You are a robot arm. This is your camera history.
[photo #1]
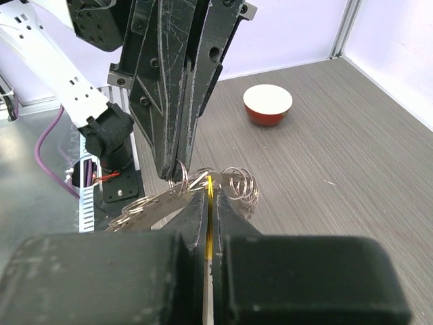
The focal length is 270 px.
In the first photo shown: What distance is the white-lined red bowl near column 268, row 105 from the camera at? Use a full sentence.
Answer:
The white-lined red bowl near column 268, row 105 appears at a camera distance of 653 mm.
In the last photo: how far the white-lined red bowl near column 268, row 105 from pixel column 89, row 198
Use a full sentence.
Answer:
The actual distance between the white-lined red bowl near column 268, row 105 and pixel column 89, row 198 is close to 455 mm.
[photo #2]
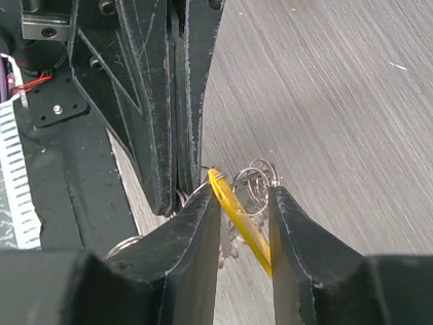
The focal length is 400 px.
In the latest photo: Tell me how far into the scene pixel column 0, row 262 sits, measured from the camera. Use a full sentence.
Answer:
From where the picture was taken, pixel column 0, row 262 is about 36 mm away.
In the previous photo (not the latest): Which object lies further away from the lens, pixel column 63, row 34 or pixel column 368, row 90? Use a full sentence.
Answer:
Between pixel column 63, row 34 and pixel column 368, row 90, the object deeper in the scene is pixel column 368, row 90.
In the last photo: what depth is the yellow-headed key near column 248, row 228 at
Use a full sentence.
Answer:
The yellow-headed key near column 248, row 228 is at a depth of 146 mm.
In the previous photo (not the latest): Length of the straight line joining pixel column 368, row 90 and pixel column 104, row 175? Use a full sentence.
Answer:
The actual distance between pixel column 368, row 90 and pixel column 104, row 175 is close to 735 mm.
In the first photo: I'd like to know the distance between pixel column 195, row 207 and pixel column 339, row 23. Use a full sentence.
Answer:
As the crow flies, pixel column 195, row 207 to pixel column 339, row 23 is 957 mm.
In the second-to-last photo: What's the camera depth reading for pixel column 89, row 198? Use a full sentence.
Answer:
The camera is separated from pixel column 89, row 198 by 530 mm.
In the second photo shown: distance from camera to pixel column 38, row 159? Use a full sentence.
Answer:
Pixel column 38, row 159 lies at roughly 493 mm from the camera.
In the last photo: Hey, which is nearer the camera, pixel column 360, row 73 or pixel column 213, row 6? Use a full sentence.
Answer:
Between pixel column 360, row 73 and pixel column 213, row 6, the one closer to the camera is pixel column 213, row 6.
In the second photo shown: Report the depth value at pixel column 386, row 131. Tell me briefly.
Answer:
Pixel column 386, row 131 is at a depth of 466 mm.
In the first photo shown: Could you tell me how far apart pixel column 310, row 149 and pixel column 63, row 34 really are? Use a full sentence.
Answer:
The distance of pixel column 310, row 149 from pixel column 63, row 34 is about 642 mm.
